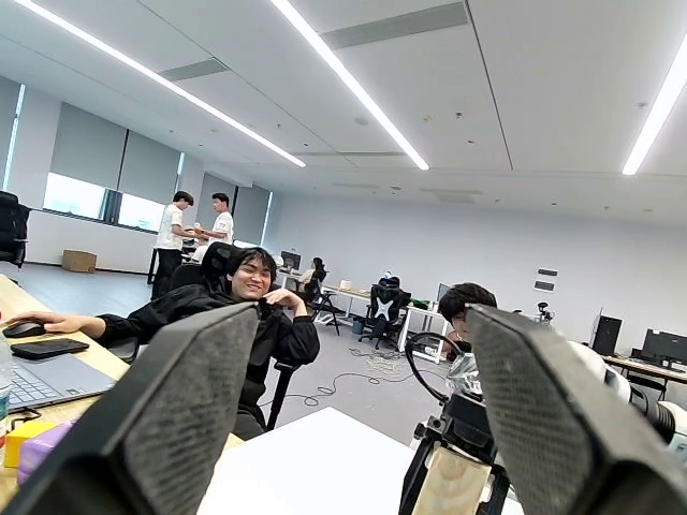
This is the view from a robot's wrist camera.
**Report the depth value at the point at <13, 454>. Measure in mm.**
441 mm

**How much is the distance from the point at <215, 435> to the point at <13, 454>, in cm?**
61.4 cm

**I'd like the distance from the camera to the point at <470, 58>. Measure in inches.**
90.0 in

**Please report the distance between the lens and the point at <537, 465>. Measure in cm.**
6.3 cm

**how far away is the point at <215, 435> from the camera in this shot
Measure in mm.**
72 mm

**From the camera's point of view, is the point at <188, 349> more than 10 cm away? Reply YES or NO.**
NO

